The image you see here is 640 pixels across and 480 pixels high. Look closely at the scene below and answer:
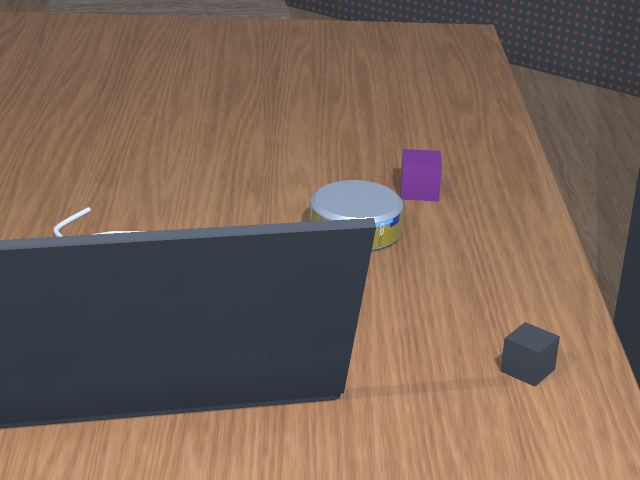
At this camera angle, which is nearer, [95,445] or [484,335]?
[95,445]

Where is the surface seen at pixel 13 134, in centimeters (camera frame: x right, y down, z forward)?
(-32.6, -11.2, 133.3)

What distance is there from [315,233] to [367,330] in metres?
0.251

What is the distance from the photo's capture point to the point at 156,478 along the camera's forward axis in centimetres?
84.5

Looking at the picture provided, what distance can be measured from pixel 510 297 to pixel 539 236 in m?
0.120

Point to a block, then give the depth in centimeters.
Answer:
(529,354), 94.6 centimeters

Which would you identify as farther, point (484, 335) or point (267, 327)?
point (484, 335)

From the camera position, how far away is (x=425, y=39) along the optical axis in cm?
164.1

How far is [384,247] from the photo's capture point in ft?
3.733

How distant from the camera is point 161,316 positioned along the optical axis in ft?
2.689

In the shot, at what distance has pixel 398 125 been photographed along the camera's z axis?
4.552ft

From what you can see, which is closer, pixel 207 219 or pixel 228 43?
pixel 207 219

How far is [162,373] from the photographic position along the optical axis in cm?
86.9

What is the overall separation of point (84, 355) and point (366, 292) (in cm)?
30.5

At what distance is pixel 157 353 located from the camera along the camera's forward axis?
850 millimetres

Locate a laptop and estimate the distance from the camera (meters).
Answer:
(178, 319), 0.825 meters

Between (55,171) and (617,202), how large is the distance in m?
1.684

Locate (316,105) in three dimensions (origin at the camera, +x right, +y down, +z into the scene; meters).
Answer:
(-0.004, -0.154, 1.431)

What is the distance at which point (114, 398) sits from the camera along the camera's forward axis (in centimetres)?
88.2
